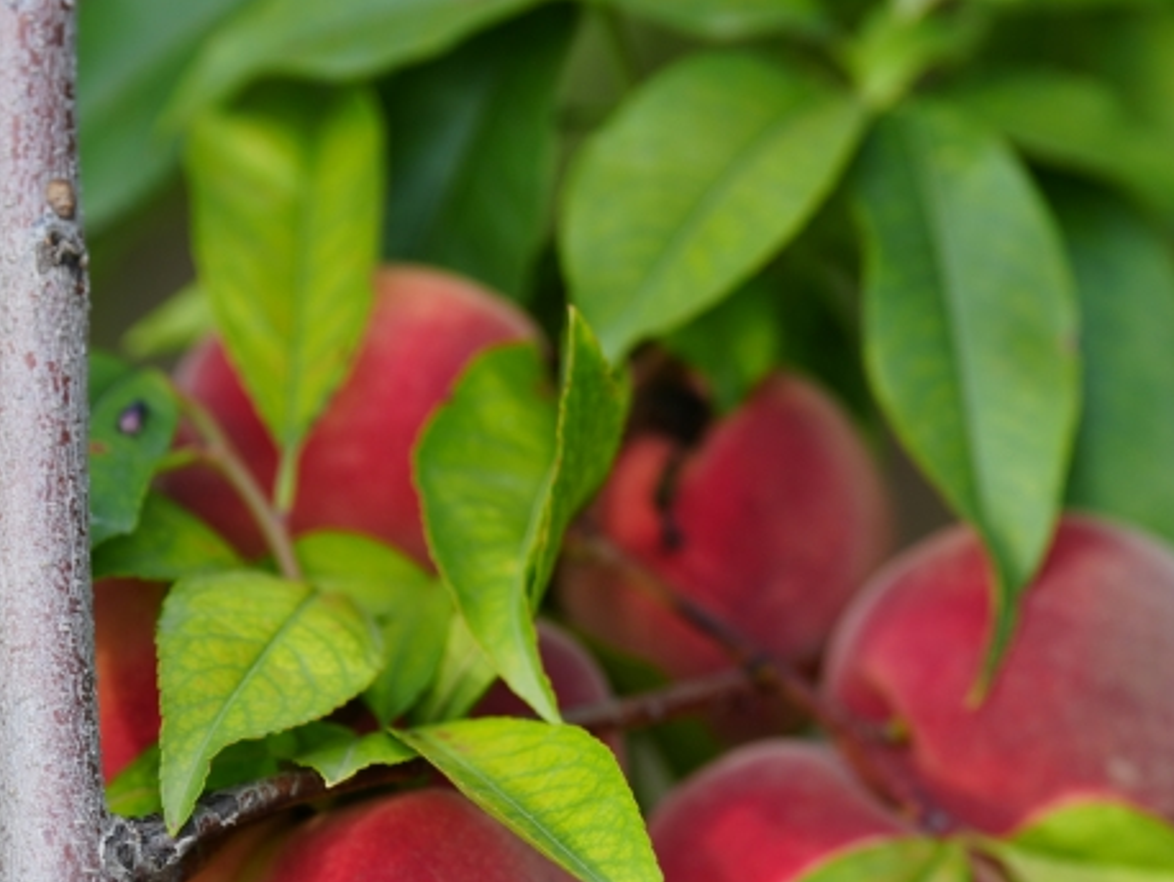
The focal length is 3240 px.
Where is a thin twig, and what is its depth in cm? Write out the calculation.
Location: (765, 673)
Endpoints: (578, 529), (929, 806)
Span in the image = √((929 - 578)² + (806 - 529)²) = 447 px
Actual span ≈ 7.3 cm
Distance = focal length × actual span / span in the image = 3240 × 7.3 / 447 = 52.9 cm
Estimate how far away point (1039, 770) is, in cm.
53.3
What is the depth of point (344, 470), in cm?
52.1
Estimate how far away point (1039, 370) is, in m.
0.54
